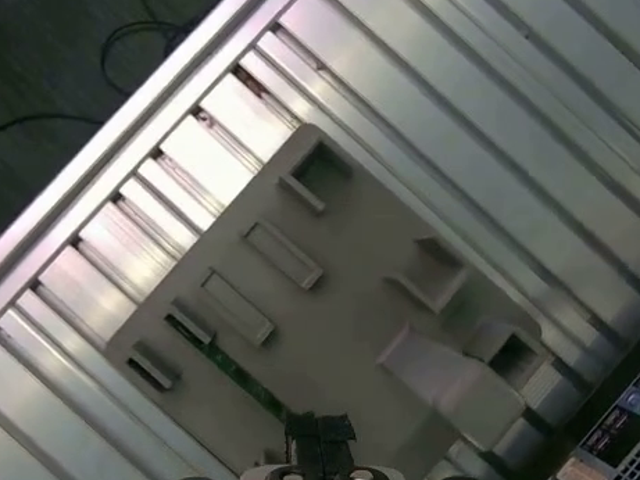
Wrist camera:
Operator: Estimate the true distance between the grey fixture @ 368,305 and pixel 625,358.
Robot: 17 cm
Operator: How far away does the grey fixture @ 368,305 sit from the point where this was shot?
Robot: 37 cm
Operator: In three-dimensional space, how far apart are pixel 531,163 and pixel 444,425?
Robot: 19 cm
